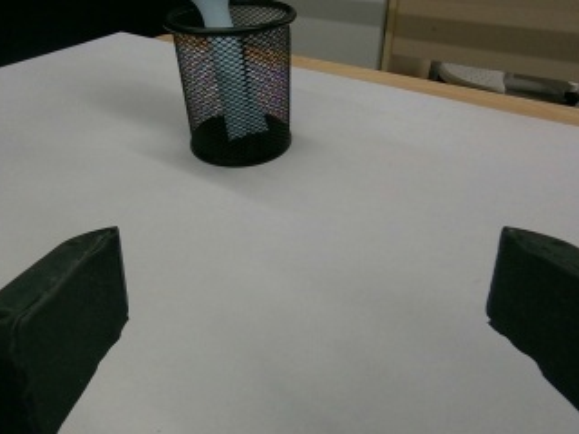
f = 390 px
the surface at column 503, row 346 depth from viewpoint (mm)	176
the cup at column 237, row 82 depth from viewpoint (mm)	256
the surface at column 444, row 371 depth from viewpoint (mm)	167
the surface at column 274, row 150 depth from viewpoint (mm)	298
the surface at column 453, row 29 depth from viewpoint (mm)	1288
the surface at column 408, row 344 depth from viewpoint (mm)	177
